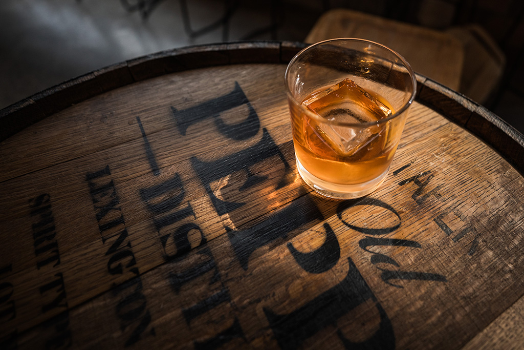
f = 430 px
Q1. Which is closest to the camera between the drinking glass rim and the glass base?
A1. the drinking glass rim

Q2. For this image, determine the depth of the large ice cube. Measure in cm.
A2. 31.6 centimeters

Q3. What distance is point x=321, y=80 from the camera at, in cm?
A3. 34.5 centimeters

Q4. What is the depth value of point x=161, y=137, in cm?
A4. 35.8 centimeters

Q5. Need depth of point x=242, y=235 from the camera. Measure in cm.
A5. 30.5 centimeters

Q6. Could you estimate how far point x=196, y=277 is from the camera, in cm?
A6. 28.8 centimeters

